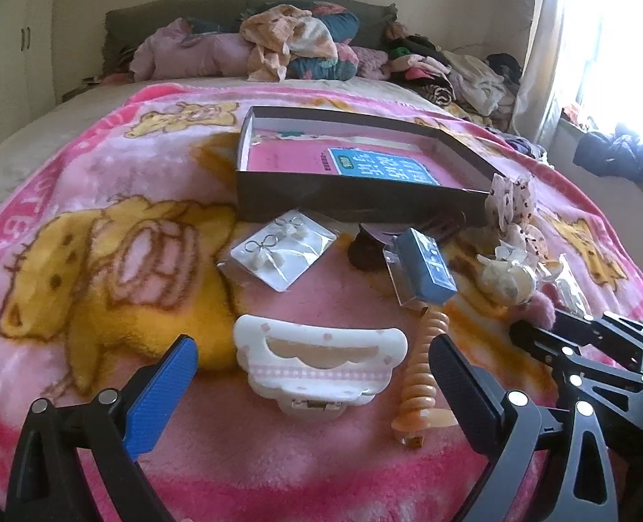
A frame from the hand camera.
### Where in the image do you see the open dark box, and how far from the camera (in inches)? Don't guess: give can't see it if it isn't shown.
(357,194), 8.0 in

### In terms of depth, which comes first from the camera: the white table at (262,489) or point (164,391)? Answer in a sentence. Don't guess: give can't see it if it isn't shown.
can't see it

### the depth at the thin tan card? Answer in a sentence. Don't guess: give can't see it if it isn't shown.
can't see it

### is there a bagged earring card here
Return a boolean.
true

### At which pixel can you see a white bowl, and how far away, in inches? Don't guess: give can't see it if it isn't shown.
can't see it

